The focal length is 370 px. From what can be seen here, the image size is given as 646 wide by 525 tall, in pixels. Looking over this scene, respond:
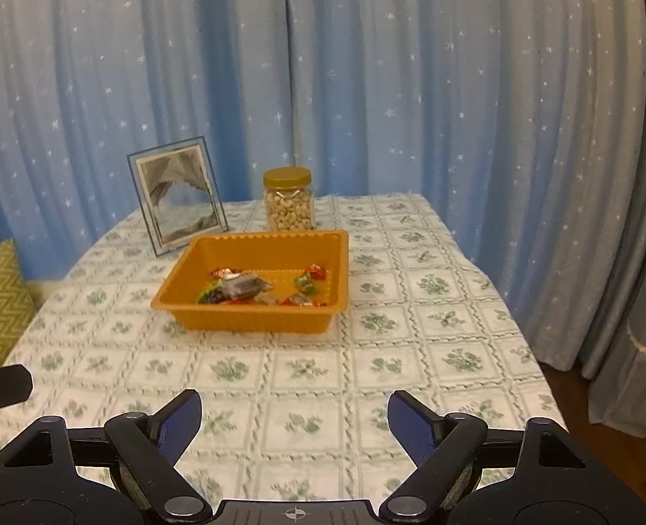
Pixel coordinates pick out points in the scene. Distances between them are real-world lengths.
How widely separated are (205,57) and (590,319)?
1.564 meters

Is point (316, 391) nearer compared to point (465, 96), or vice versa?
point (316, 391)

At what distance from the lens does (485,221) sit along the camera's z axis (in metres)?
1.119

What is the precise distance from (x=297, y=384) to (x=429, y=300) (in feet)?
0.835

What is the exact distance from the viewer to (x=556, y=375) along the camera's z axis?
4.366 feet

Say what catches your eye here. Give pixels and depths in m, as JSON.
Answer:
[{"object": "table", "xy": [423, 360], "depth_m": 0.461}, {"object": "orange tray", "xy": [265, 320], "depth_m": 0.501}]

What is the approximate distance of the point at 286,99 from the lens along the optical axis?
0.895 meters

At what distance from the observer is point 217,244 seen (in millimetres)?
652

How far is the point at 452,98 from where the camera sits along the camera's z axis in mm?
946

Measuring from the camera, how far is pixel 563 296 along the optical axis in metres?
1.244

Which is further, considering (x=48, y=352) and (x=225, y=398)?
(x=48, y=352)

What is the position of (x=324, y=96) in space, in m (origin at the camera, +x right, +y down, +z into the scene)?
(0.009, -0.435, 0.929)

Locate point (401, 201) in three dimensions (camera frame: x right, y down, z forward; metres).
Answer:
(0.199, -0.157, 0.945)

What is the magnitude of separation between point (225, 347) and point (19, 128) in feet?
3.682

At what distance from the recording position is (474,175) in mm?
1049

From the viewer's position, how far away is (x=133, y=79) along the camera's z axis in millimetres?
852

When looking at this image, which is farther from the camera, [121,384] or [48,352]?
[48,352]

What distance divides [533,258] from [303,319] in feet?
3.432
